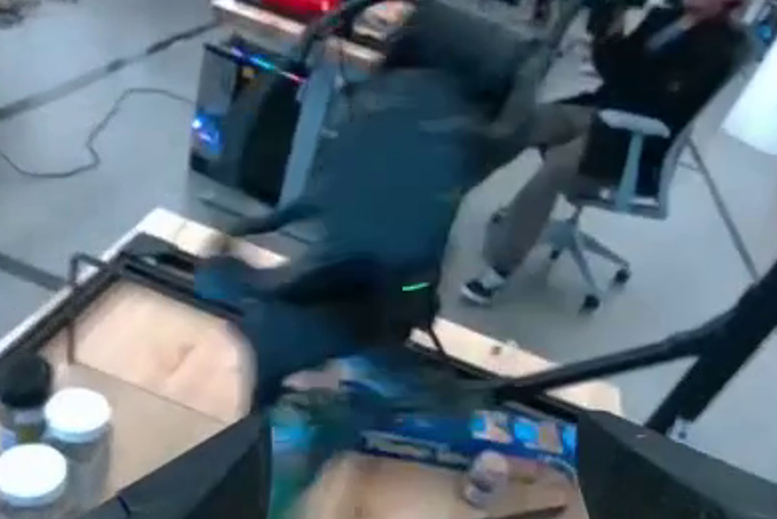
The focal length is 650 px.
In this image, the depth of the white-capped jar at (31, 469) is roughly 0.443m.
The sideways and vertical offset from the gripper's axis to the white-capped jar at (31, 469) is 0.236m to the left and 0.187m down.
